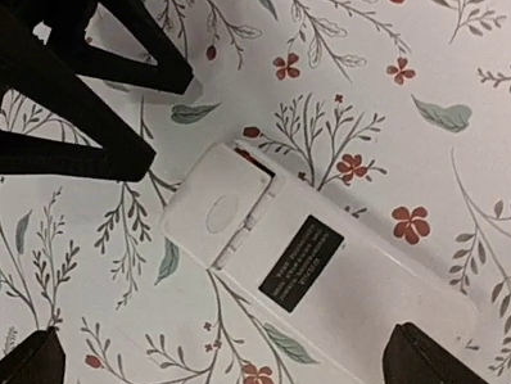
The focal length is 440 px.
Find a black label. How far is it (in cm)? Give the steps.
Pixel: (316, 242)
Endpoints: (284, 252), (318, 276)
Apparent span = √((318 - 284)² + (276 - 252)²) = 42 px
Actual span ≈ 1.6 cm
Distance from the camera = focal length · actual span / apparent span = 440 · 1.6 / 42 = 16.8 cm
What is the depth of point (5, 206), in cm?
25.8
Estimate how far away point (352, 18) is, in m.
0.202
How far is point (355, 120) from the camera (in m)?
0.190
